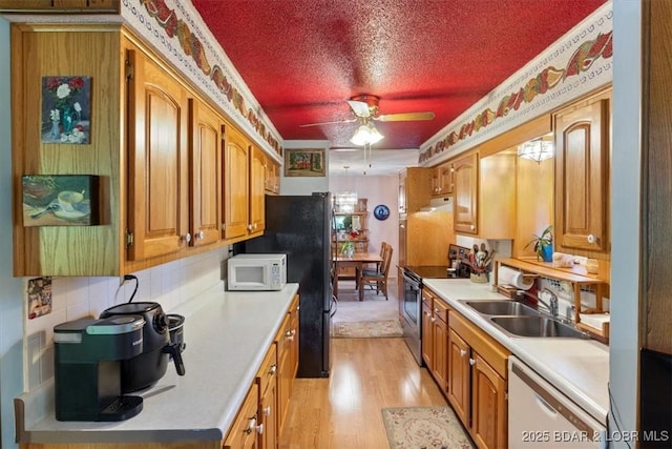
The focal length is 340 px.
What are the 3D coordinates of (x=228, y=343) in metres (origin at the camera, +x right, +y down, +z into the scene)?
(-0.54, 0.59, 1.70)

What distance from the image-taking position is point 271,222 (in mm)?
3250

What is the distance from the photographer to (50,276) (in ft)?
3.51

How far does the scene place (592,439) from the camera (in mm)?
1180

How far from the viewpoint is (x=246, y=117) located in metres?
2.53

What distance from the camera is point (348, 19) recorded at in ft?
5.27

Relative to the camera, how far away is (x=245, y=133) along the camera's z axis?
2516 mm

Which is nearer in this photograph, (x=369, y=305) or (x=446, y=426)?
(x=446, y=426)

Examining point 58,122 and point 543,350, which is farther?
point 543,350

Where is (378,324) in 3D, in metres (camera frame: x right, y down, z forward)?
(0.60, 1.41, 4.82)

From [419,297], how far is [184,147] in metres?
2.69

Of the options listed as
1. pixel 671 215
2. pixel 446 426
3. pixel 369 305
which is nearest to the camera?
pixel 671 215

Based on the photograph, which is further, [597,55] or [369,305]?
[369,305]

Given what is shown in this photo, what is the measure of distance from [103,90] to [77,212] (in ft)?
1.27

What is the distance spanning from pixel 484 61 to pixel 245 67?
1466 millimetres

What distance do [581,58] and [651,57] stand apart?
3.69ft

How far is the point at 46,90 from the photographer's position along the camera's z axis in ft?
3.48

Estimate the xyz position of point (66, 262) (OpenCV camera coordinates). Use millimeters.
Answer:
(-837, 117, 1061)

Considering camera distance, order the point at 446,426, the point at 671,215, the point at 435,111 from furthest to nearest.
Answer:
the point at 435,111 > the point at 446,426 > the point at 671,215

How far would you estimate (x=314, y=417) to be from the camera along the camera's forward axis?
2.61 metres

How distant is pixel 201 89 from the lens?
5.40 feet

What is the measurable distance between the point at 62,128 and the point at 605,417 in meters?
1.97

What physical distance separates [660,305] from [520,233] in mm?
2206
